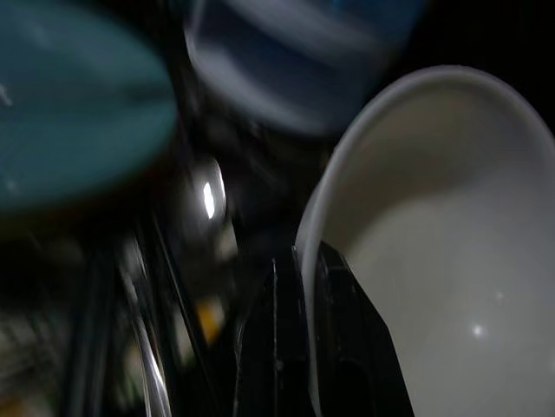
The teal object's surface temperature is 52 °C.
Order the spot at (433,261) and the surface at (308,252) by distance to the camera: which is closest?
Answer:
surface at (308,252)
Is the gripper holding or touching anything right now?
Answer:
Yes, its black jaws are on either side of the rim of a white, bowl-like container.
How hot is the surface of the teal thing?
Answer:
52 °C
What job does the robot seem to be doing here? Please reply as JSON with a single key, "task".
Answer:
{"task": "gripping a white bowl-like container by its rim, probably to pick it up or put it down"}
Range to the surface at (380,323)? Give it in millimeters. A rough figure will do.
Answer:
73
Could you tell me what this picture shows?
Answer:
A dim, blurry close-up shows black gripper jaws at the rim of a white rounded container, with shiny metal utensils, a teal rounded object and a bluish item nearby.
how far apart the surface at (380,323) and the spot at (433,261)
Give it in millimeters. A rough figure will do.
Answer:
86
